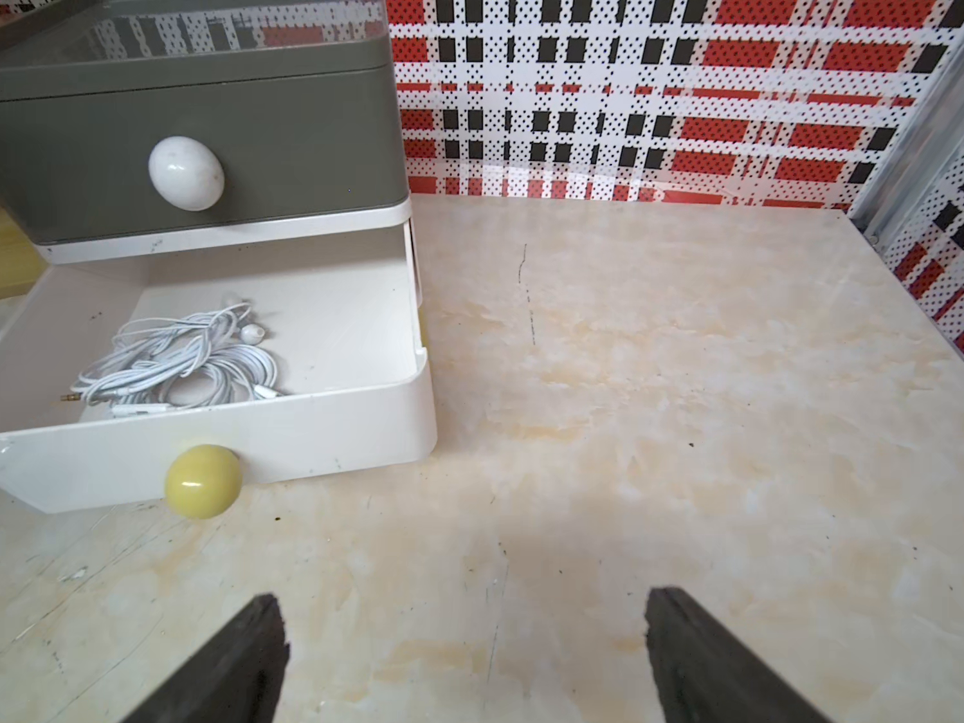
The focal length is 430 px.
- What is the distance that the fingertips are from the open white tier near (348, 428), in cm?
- 11.5 centimeters
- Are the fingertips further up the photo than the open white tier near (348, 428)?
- no
